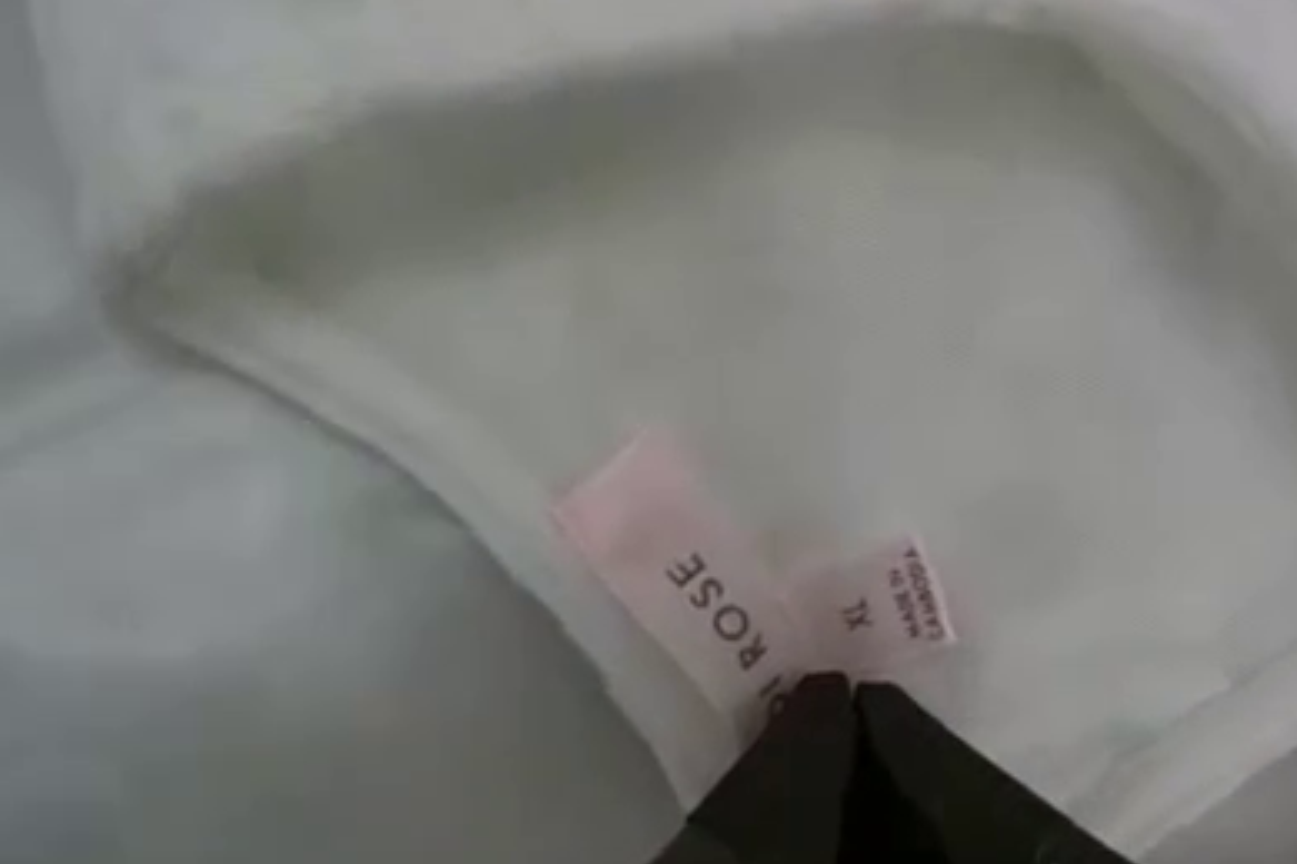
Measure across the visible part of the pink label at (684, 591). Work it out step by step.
True span ≈ 1.3 cm
Edges: (644, 625), (744, 542)
Apparent span = √((744 - 644)² + (625 - 542)²) = 130 px
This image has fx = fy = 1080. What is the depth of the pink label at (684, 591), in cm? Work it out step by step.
Distance from the camera = focal length × true span / apparent span = 1080 × 1.3 / 130 = 10.8 cm
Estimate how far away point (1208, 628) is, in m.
0.114
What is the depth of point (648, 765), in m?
0.105
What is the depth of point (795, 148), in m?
0.104
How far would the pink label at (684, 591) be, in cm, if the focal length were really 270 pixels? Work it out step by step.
Distance from the camera = focal length × true span / apparent span = 270 × 1.3 / 130 = 2.7 cm
